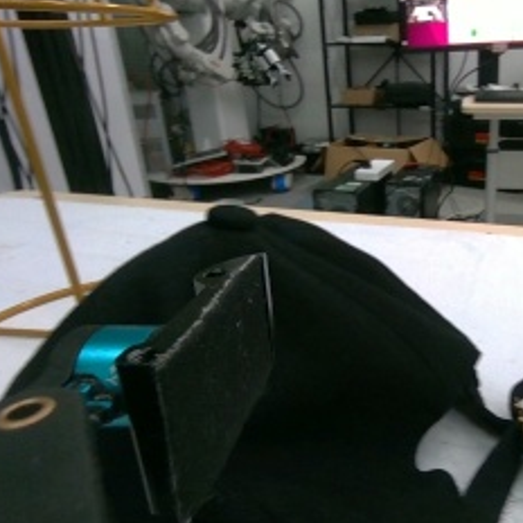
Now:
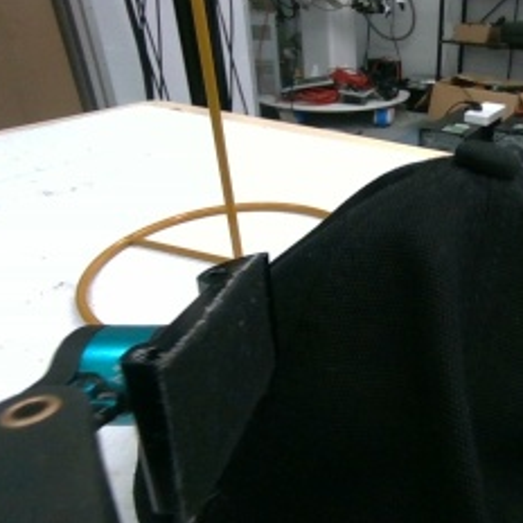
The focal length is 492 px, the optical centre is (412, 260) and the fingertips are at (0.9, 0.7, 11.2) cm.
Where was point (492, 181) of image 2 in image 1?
[231, 232]
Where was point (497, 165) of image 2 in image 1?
[229, 220]
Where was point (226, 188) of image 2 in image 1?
[71, 270]
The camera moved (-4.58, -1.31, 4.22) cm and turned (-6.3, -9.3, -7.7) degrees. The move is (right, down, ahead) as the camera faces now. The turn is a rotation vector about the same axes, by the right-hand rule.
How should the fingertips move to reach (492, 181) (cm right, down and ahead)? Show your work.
In image 1: (231, 232)
Lens distortion: small
Without the rotation = (231, 232) rotated by (6.3, 9.3, 7.7) degrees = (324, 161)
Parallax in x = 324 - 492 = -168 px
Pixels from centre = 324 - 412 = -88 px
Depth = (focal length * move right - pixels from centre * move ahead) / parallax = (492 * (-4.58) - (-88) * 4.22) / (-168) = (-2253.36 - (-371.36)) / (-168) = -1882 / (-168) = 11.2 cm
Right of the camera = (x - centre x) * depth / focal length = (492 - 412) * 11.2 / 492 = 1.8 cm
Down from the camera = (y - centre y) * depth / focal length = (181 - 260) * 11.2 / 492 = -1.8 cm
Offset = (right, down, depth) - fingertips = (1.8, -1.8, 11.2) - (0.9, 0.7, 11.2) = (0.9, -2.5, 0.0) cm
If I closed now, would that point be between the fingertips? no
